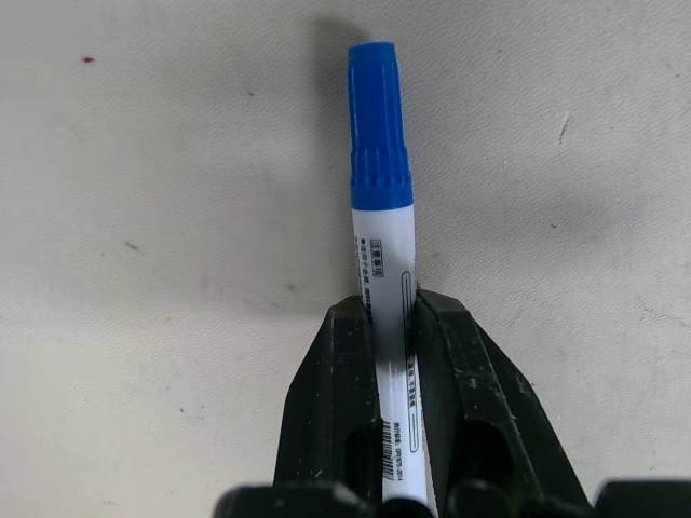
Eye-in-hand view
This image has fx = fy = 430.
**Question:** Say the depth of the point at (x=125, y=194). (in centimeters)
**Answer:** Close to 10.5 cm.

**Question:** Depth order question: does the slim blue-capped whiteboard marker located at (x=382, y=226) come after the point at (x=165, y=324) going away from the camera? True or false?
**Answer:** false

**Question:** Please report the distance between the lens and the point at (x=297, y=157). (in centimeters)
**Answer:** Looks like 9.8 cm.

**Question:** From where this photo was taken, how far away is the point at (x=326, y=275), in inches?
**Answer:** The depth is 4.2 in.

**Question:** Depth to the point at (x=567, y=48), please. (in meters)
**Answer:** Depth: 0.088 m.

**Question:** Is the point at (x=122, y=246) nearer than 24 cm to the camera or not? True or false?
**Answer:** true

